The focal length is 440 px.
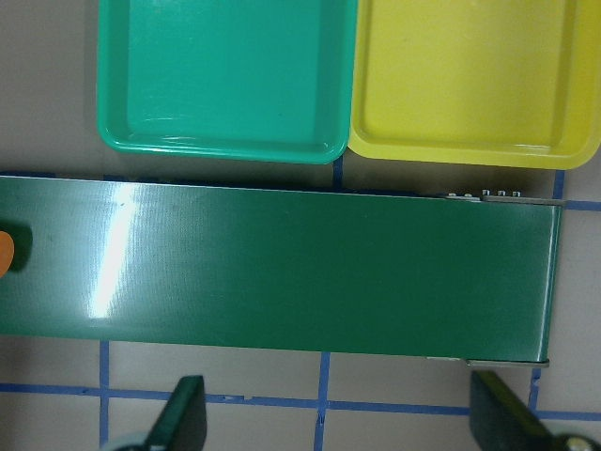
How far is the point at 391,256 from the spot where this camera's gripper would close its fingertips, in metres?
0.258

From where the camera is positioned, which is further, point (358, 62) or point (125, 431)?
point (125, 431)

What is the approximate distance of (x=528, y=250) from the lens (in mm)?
407

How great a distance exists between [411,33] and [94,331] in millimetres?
431

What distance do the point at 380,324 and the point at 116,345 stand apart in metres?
0.291

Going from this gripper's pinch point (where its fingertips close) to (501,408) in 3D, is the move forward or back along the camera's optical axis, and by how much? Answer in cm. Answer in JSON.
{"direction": "back", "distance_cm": 3.9}

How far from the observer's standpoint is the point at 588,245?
1.554ft

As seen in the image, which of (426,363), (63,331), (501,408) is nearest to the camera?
(501,408)

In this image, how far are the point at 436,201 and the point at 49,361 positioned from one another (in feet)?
1.474

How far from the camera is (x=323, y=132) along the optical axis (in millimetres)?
447

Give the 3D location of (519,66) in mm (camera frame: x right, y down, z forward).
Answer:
(225, -165, 451)

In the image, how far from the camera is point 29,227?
15.98 inches

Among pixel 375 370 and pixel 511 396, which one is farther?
pixel 375 370

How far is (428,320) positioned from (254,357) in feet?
0.639

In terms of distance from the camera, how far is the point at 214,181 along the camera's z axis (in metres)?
0.466

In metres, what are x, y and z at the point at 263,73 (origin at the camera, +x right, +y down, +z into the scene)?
(-0.040, -0.156, 0.449)

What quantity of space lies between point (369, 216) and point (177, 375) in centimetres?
28.0

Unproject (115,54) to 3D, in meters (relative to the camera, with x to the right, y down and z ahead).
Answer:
(-0.187, -0.171, 0.437)

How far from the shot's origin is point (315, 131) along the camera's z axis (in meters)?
0.452

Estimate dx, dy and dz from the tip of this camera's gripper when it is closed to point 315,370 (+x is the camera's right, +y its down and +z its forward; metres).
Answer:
(0.002, 0.104, 0.327)

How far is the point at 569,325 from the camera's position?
0.483 metres

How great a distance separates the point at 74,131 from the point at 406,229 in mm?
356

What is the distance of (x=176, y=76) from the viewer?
17.74 inches

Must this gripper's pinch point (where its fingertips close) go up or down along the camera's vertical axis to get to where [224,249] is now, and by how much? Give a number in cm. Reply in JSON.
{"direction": "up", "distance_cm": 3.5}

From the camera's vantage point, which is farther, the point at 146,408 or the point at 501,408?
the point at 146,408

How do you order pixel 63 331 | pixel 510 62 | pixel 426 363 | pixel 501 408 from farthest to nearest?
pixel 426 363, pixel 510 62, pixel 63 331, pixel 501 408

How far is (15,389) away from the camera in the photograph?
19.30 inches
